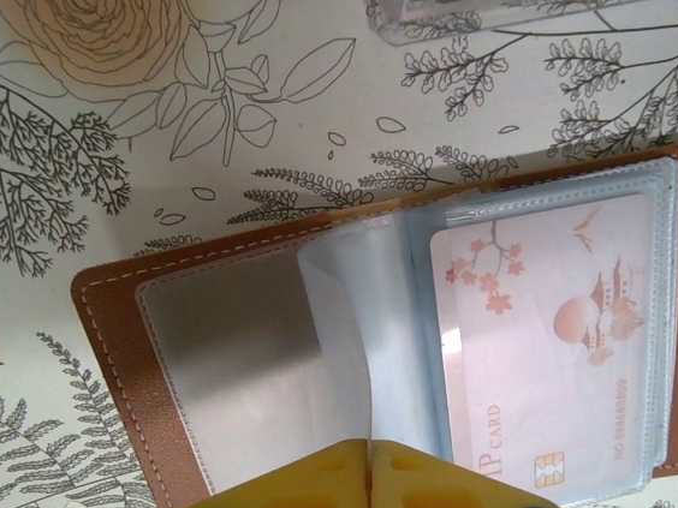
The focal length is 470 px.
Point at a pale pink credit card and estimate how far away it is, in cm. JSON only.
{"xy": [543, 291], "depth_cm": 11.4}
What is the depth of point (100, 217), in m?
0.11
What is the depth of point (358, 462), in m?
0.08
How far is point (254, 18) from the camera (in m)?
0.10
